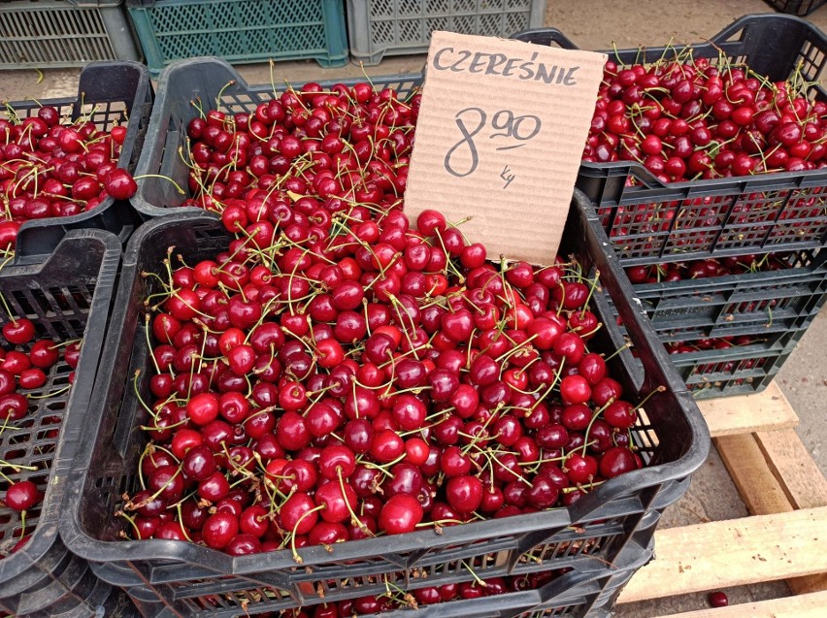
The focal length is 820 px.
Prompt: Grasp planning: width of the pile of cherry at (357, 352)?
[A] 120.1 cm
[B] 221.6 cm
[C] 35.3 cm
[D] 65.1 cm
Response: [C] 35.3 cm

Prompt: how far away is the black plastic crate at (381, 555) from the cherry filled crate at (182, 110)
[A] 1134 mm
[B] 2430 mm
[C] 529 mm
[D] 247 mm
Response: [C] 529 mm

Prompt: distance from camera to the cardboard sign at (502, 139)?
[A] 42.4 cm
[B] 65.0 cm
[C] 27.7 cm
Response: [B] 65.0 cm

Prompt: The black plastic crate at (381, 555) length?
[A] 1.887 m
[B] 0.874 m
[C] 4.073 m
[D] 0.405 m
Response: [D] 0.405 m

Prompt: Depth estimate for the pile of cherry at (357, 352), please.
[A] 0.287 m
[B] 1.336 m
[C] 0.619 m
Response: [C] 0.619 m

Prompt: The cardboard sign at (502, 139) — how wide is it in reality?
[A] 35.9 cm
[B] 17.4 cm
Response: [B] 17.4 cm

